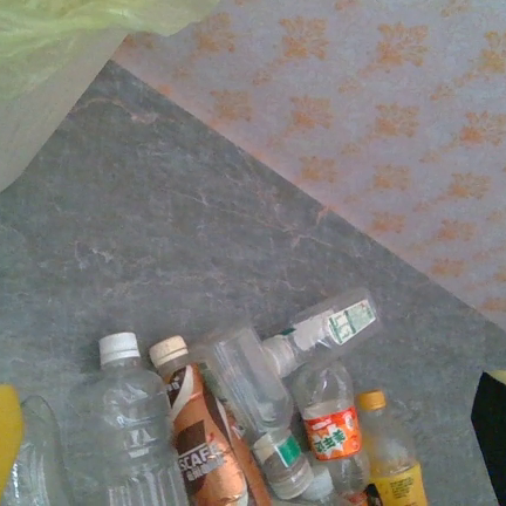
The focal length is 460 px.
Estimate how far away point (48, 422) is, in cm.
34.7
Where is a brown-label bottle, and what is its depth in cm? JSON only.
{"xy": [219, 473], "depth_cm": 35.8}
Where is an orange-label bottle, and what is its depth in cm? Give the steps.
Location: (334, 436)
Endpoints: (310, 441), (359, 429)
Span in pixels = √((359 − 310)² + (441 − 429)²) = 50 px
Actual span ≈ 5.0 cm
Distance from the camera = focal length × actual span / span in pixels = 460 × 5.0 / 50 = 46.0 cm
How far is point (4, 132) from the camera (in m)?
0.26
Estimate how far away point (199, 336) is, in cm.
45.4
